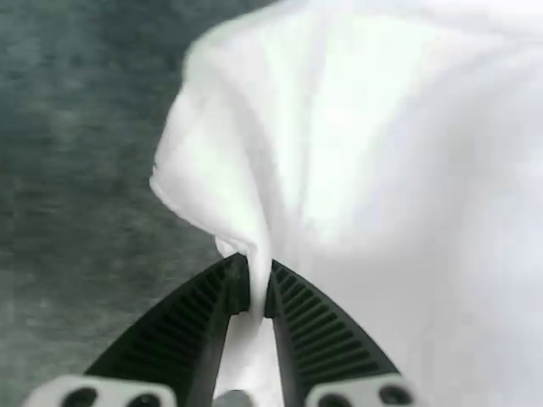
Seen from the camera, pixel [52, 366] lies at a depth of 17.9 cm.
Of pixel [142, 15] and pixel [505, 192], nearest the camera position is pixel [142, 15].
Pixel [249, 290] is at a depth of 12.7 cm.
